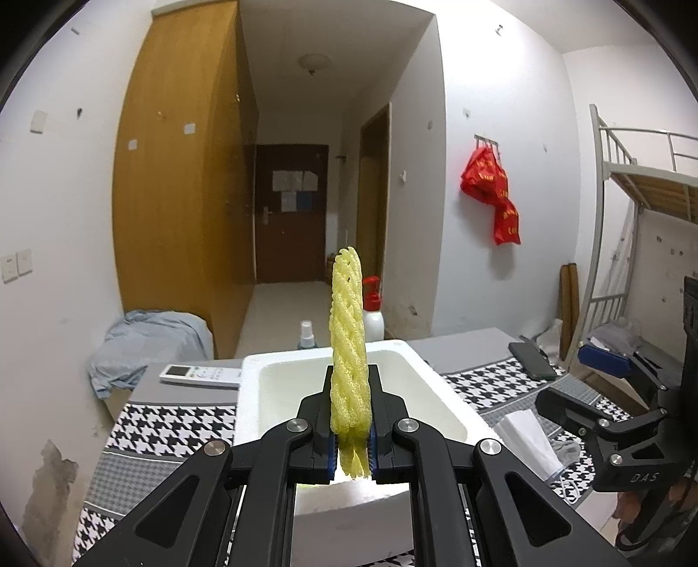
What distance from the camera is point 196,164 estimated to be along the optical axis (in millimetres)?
1055

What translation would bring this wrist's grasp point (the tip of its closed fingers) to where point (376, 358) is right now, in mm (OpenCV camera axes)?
(27, 22, 148)

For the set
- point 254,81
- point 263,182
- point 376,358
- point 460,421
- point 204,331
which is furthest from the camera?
point 263,182

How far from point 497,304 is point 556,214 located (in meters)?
0.96

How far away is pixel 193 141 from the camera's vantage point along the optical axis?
1003mm

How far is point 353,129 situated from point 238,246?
1.99 m

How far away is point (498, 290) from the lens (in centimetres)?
164.2

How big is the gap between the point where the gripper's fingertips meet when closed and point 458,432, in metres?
0.11

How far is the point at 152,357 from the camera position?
0.90 m

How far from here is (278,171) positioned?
11.132 feet

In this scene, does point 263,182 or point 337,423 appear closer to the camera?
point 337,423

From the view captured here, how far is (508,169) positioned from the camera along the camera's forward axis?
4.503ft

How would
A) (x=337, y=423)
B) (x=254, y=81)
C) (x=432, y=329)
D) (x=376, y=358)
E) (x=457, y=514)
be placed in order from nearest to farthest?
(x=457, y=514)
(x=337, y=423)
(x=376, y=358)
(x=432, y=329)
(x=254, y=81)

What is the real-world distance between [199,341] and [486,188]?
173.7 cm

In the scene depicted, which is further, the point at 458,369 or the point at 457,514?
the point at 458,369

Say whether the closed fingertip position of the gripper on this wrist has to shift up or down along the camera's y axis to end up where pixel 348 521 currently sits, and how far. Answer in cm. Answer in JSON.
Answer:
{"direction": "down", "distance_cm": 9.0}

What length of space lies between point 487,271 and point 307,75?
8.594 feet

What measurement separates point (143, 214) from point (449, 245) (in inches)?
67.34

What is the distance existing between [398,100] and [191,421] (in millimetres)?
2329

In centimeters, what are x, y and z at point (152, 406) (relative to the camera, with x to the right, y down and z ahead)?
(-35.2, 18.3, 35.6)

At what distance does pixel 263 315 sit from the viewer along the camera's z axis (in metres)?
2.75

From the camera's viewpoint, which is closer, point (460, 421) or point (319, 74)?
point (460, 421)

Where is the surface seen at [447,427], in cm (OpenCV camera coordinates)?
(7.5, 9.7, 18.5)

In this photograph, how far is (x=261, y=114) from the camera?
9.889ft

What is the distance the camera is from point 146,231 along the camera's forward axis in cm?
108.1

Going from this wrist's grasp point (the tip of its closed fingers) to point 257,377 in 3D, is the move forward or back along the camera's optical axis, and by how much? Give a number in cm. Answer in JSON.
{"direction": "forward", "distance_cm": 9.4}

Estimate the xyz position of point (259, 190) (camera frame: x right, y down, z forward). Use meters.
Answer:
(-1.298, -1.600, 3.411)
